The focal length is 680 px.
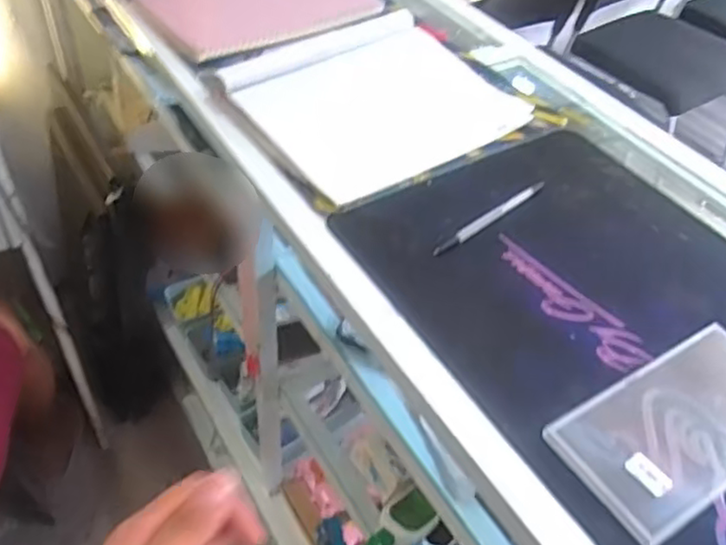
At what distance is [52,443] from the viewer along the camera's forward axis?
4.974ft

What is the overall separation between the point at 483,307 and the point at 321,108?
28.7 centimetres

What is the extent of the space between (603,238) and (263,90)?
35.9cm

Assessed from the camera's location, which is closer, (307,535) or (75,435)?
(307,535)

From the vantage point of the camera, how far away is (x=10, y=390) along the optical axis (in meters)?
1.10

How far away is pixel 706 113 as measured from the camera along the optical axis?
2388 millimetres

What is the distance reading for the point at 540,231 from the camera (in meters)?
0.59

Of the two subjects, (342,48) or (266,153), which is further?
(342,48)

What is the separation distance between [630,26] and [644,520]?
234.8cm

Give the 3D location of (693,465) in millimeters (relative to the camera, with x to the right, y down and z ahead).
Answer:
(210, 122, 439)

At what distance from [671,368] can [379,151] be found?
0.33 m

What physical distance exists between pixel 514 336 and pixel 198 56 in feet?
1.57

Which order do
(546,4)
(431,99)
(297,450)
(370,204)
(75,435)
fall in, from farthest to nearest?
(546,4)
(75,435)
(297,450)
(431,99)
(370,204)

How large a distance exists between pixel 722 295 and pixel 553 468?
0.22 m

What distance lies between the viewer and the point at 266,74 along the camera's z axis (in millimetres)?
701

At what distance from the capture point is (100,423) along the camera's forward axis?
1.55 m

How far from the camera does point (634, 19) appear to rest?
2375 millimetres

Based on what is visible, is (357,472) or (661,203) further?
(357,472)

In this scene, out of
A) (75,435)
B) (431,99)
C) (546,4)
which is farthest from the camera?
(546,4)

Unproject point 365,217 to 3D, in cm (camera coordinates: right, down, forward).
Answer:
(0.2, -4.8, 58.5)

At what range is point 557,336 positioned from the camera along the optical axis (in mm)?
510

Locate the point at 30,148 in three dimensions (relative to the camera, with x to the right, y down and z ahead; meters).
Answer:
(-0.740, -0.276, 1.490)

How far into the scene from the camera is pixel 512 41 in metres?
0.82
